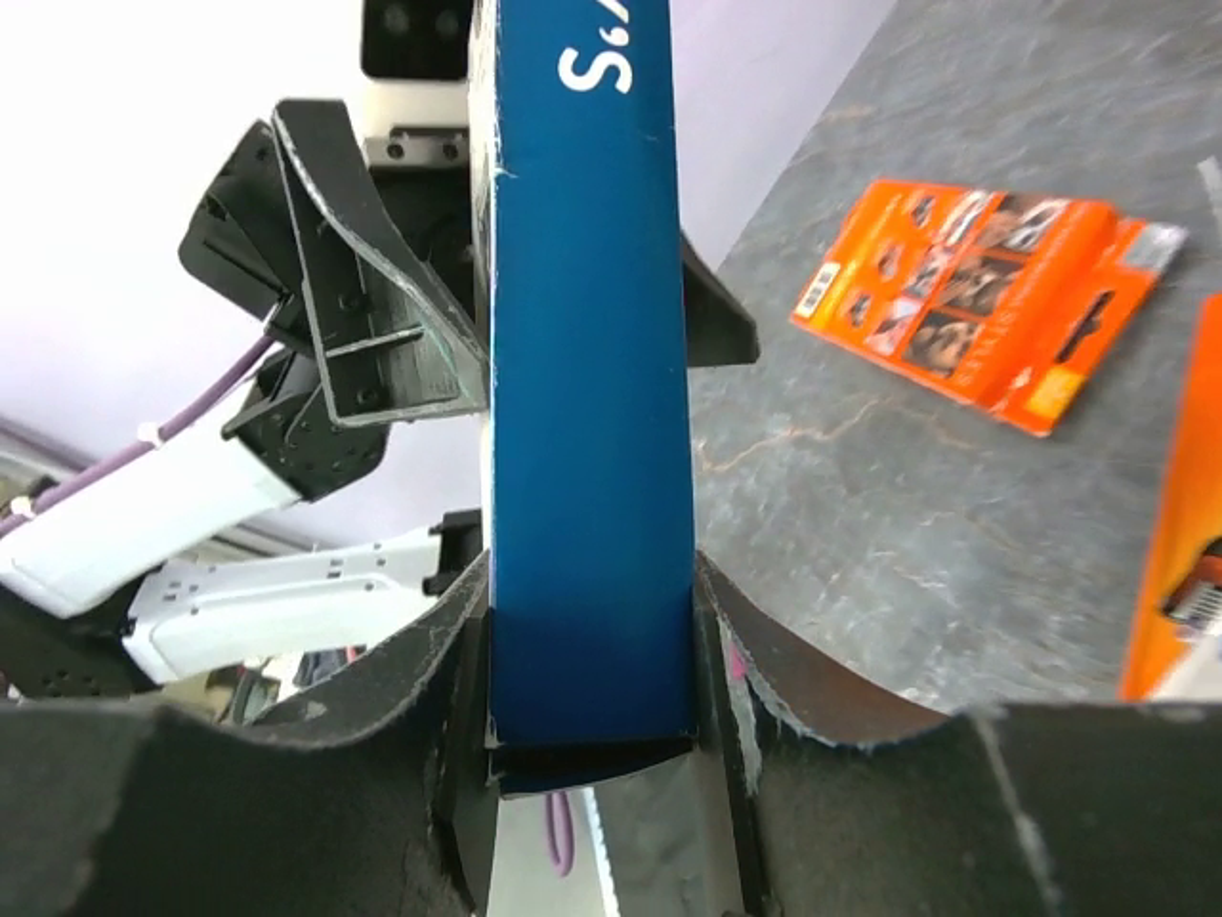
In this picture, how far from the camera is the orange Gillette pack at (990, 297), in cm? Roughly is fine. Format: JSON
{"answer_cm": 35}
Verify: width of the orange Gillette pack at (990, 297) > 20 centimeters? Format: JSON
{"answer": false}
